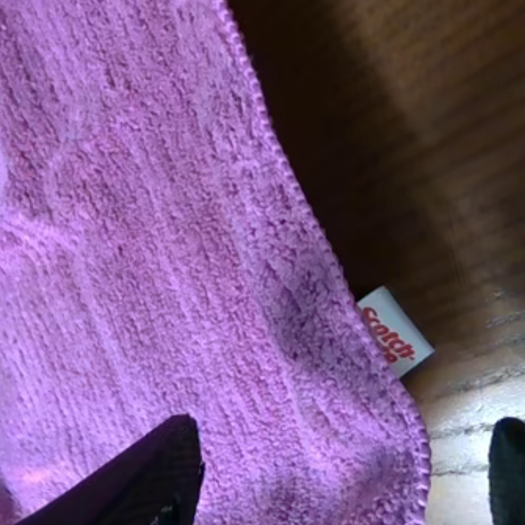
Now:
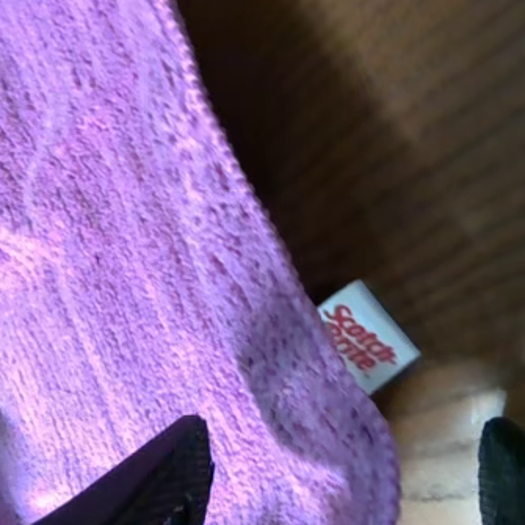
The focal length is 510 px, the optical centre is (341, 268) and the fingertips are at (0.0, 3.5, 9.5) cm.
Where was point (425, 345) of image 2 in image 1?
[438, 344]
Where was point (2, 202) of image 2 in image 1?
[21, 190]
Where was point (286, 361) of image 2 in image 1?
[331, 357]
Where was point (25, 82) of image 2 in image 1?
[50, 74]
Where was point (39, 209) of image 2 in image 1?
[64, 199]
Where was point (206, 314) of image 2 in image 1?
[232, 307]
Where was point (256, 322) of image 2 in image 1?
[305, 322]
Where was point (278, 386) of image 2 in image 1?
[321, 378]
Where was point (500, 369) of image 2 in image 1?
[503, 367]
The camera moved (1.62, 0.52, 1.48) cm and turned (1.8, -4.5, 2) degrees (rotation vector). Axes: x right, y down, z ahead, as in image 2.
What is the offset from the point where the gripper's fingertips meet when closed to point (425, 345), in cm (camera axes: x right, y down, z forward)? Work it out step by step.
In image 1: (438, 344)
Lens distortion: small
Without the rotation = (438, 344) rotated by (-1.8, 4.5, -2) degrees = (484, 358)
Parallax in x = 484 - 425 = 59 px
Pixels from centre = 484 - 341 = 143 px
Depth = (focal length * move right - pixels from centre * move ahead) / parallax = (510 * 1.62 - 143 * 1.48) / 59 = (826.2 - 211.64) / 59 = 614.56 / 59 = 10.4 cm
Right of the camera = (x - centre x) * depth / focal length = (425 - 341) * 10.4 / 510 = 1.7 cm
Down from the camera = (y - centre y) * depth / focal length = (345 - 268) * 10.4 / 510 = 1.6 cm
From the fingertips = (right, down, depth) - fingertips = (1.7, 1.6, 10.4) - (0.0, 3.5, 9.5) = (1.7, -1.9, 0.9) cm
Is that point where the fingertips would close? no
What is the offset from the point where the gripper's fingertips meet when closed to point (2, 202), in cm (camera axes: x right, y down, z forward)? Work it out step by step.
In image 1: (21, 190)
Lens distortion: small
Without the rotation = (21, 190) rotated by (-1.8, 4.5, -2) degrees = (73, 219)
Parallax in x = 73 - 2 = 71 px
Pixels from centre = 73 - 341 = -268 px
Depth = (focal length * move right - pixels from centre * move ahead) / parallax = (510 * 1.62 - (-268) * 1.48) / 71 = (826.2 - (-396.64)) / 71 = 1222.84 / 71 = 17.2 cm
Right of the camera: about -11.6 cm
Down from the camera: about -2.2 cm
From the fingertips = (right, down, depth) - fingertips = (-11.6, -2.2, 17.2) - (0.0, 3.5, 9.5) = (-11.6, -5.7, 7.7) cm
Is that point where the fingertips would close? no
